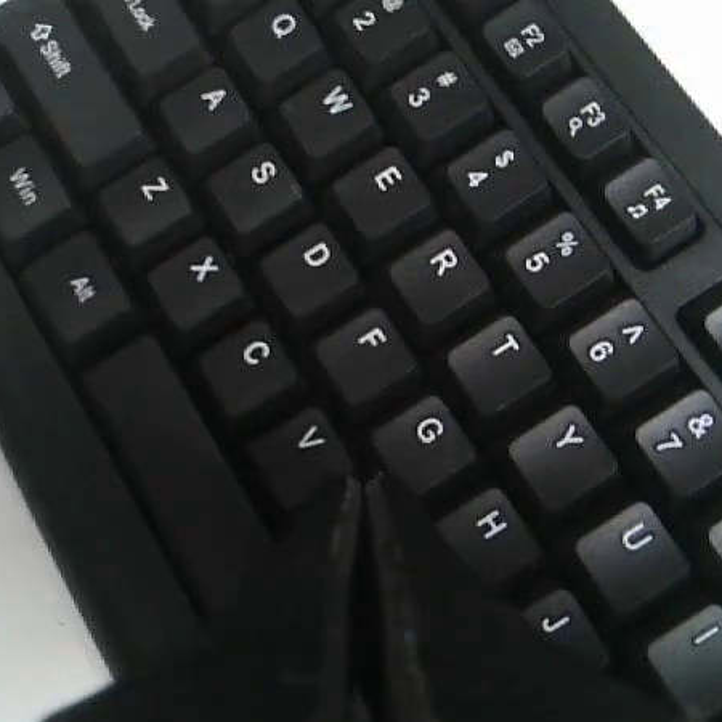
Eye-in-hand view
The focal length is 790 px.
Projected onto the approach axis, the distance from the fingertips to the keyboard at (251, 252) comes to 0.045 m.
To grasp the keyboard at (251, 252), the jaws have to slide left.
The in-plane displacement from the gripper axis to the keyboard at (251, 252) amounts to 0.020 m to the left and 0.040 m up.
